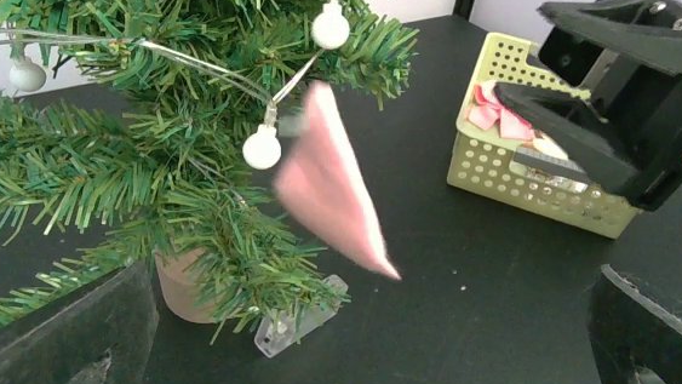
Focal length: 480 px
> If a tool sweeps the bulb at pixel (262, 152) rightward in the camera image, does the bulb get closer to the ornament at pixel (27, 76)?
No
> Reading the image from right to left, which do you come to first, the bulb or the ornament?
The bulb
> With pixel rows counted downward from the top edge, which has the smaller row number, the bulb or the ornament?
The ornament
